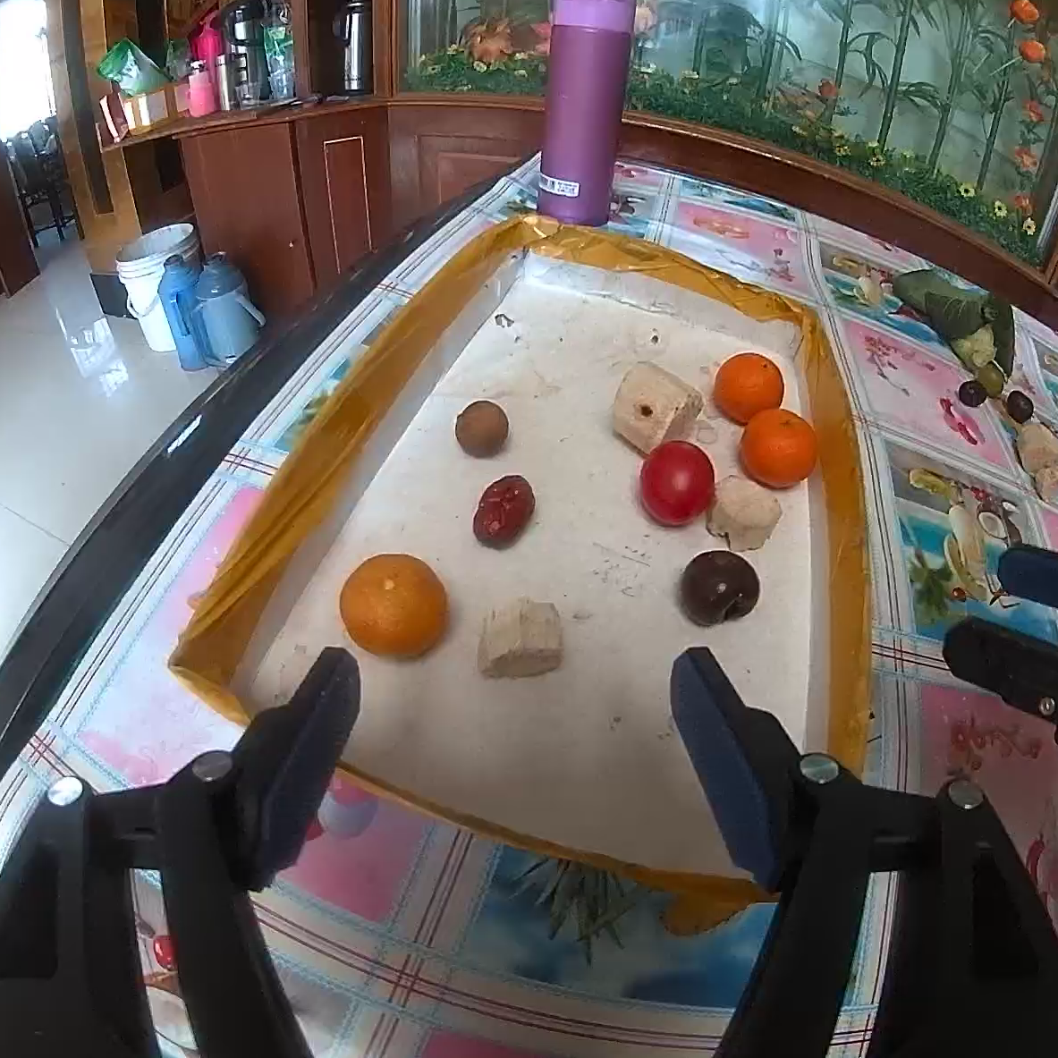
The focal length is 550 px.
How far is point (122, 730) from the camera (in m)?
0.139
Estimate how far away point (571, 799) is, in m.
0.143
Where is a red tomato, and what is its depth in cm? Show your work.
Pixel: (678, 474)
Endpoints: (677, 441), (677, 525)
Size in pixels = 525 − 441 = 84 px
True size ≈ 3.2 cm
Depth = focal length × true size ÷ size in pixels = 550 × 3.2 ÷ 84 = 21.0 cm
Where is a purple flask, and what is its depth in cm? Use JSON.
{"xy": [573, 98], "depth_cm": 32.9}
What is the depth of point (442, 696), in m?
0.161
